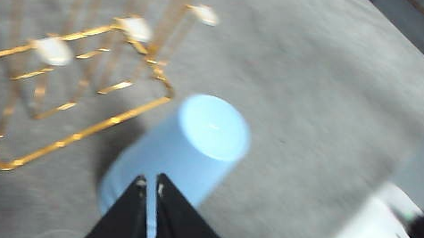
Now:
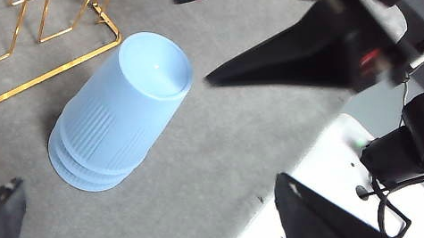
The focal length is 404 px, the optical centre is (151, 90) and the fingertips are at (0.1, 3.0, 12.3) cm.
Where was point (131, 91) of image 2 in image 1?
[189, 148]
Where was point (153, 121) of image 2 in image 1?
[206, 178]
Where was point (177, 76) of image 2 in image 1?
[233, 137]
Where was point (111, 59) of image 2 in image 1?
[171, 116]
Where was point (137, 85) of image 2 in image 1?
[196, 143]
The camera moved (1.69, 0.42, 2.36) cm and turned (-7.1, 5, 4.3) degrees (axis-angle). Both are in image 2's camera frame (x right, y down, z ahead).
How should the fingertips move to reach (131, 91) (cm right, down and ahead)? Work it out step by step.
In image 1: (189, 148)
Lens distortion: small
With the camera's turn undone = (189, 148) rotated by (7.1, -5, -4.3) degrees = (156, 96)
Disparity in x = 156 − 131 = 25 px
Pixels from centre = 156 − 151 = 5 px
Depth = (focal length × move right − pixels from centre × move ahead) ÷ disparity = (404 × 1.69 − 5 × 2.36) ÷ 25 = (682.76 − 11.8) ÷ 25 = 670.96 ÷ 25 = 26.8 cm
Right of the camera = (x − centre x) × depth ÷ focal length = (131 − 151) × 26.8 ÷ 404 = -1.3 cm
Down from the camera = (y − centre y) × depth ÷ focal length = (91 − 90) × 26.8 ÷ 404 = 0.1 cm
Offset = (right, down, depth) − fingertips = (-1.3, 0.1, 26.8) − (0.1, 3.0, 12.3) = (-1.4, -2.9, 14.5) cm
Between the fingers? no
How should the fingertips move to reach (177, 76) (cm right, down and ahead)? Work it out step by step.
In image 1: (233, 137)
Lens distortion: small
With the camera's turn undone = (233, 137) rotated by (7.1, -5, -4.3) degrees = (198, 82)
Disparity in x = 198 − 177 = 21 px
Pixels from centre = 198 − 151 = 47 px
Depth = (focal length × move right − pixels from centre × move ahead) ÷ disparity = (404 × 1.69 − 47 × 2.36) ÷ 21 = (682.76 − 110.92) ÷ 21 = 571.84 ÷ 21 = 27.2 cm
Right of the camera = (x − centre x) × depth ÷ focal length = (177 − 151) × 27.2 ÷ 404 = 1.8 cm
Down from the camera = (y − centre y) × depth ÷ focal length = (76 − 90) × 27.2 ÷ 404 = -0.9 cm
Offset = (right, down, depth) − fingertips = (1.8, -0.9, 27.2) − (0.1, 3.0, 12.3) = (1.7, -3.9, 14.9) cm
Between the fingers? no
